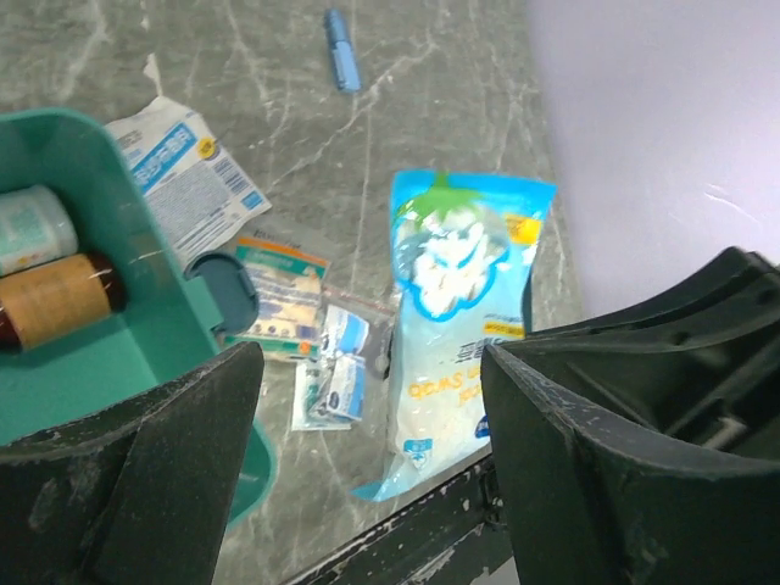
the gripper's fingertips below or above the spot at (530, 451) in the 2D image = above
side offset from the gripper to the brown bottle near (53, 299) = left: 192 mm
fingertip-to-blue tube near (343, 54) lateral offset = left: 53 mm
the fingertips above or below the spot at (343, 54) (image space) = below
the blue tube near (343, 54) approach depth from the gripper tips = 413 mm
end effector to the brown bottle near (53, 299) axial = 86 mm
